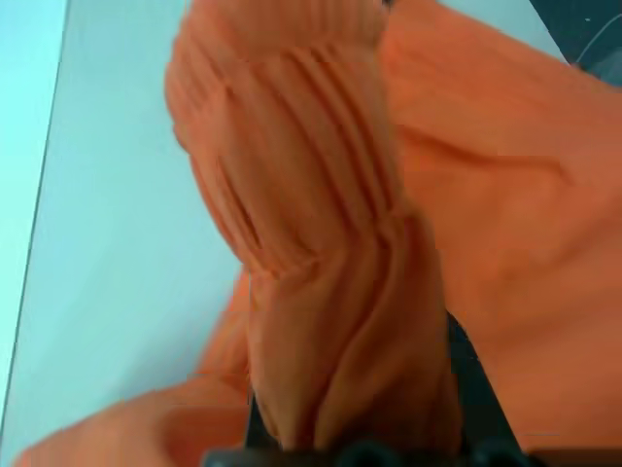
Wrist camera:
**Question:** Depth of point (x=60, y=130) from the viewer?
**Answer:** About 0.318 m

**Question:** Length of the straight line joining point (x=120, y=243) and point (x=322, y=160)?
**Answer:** About 0.225 m

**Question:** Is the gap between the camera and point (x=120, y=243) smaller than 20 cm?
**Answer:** No

